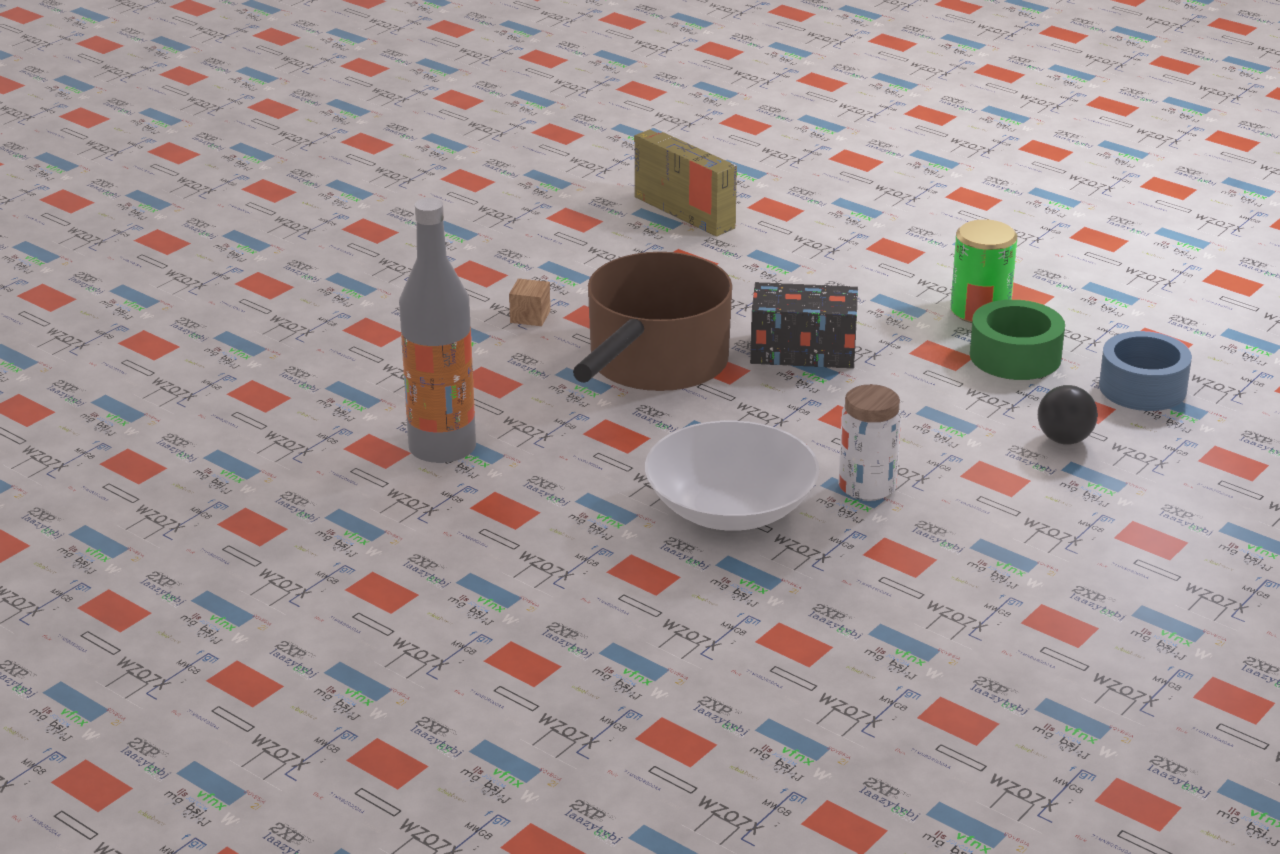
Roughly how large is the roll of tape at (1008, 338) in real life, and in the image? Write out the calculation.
Physical size ≈ 10.7 cm
Endpoints: (971, 335), (1062, 343)
Size in the image = √((1062 - 971)² + (343 - 335)²) = 91 px
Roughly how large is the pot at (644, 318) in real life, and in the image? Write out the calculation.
Physical size ≈ 16.4 cm
Endpoints: (589, 312), (729, 329)
Size in the image = √((729 - 589)² + (329 - 312)²) = 141 px
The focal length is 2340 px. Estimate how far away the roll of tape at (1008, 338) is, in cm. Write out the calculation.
Distance from the camera = focal length × physical size / size in the image = 2340 × 10.7 / 91 = 275.1 cm
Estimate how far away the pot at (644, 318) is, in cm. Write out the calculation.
Distance from the camera = focal length × physical size / size in the image = 2340 × 16.4 / 141 = 272.2 cm
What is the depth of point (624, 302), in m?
2.84
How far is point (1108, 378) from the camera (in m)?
2.70
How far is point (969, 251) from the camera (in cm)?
281.5
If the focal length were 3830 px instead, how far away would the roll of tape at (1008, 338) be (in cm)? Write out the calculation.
Distance from the camera = focal length × physical size / size in the image = 3830 × 10.7 / 91 = 450.3 cm
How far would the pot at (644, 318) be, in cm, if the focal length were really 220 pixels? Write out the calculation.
Distance from the camera = focal length × physical size / size in the image = 220 × 16.4 / 141 = 25.6 cm
